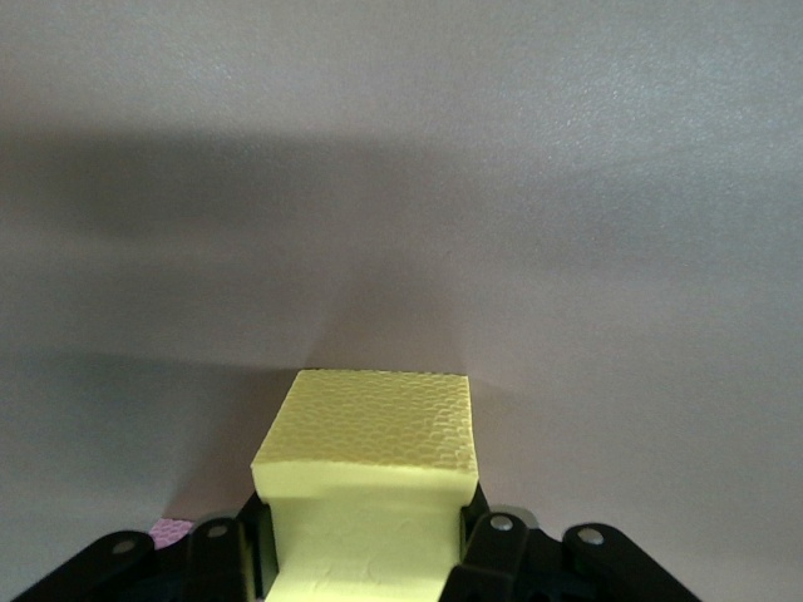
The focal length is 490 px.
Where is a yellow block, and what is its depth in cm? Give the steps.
Position in the image: (364, 467)
Edge pixels: (256, 485), (476, 485)
Span in pixels = 476 - 256 = 220 px
Physical span ≈ 5.5 cm
Distance = focal length · physical span / span in pixels = 490 · 5.5 / 220 = 12.2 cm
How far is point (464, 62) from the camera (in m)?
0.144
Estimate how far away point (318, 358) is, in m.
0.174
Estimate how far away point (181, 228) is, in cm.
16.4
